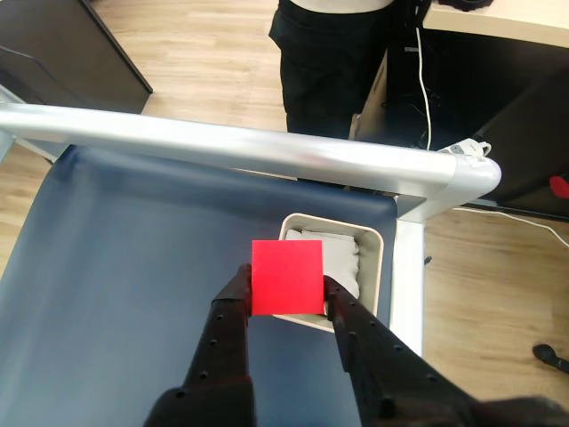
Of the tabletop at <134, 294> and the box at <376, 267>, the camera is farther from the tabletop.
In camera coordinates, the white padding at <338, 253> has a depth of 209 millimeters.
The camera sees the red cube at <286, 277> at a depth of 120 millimeters.
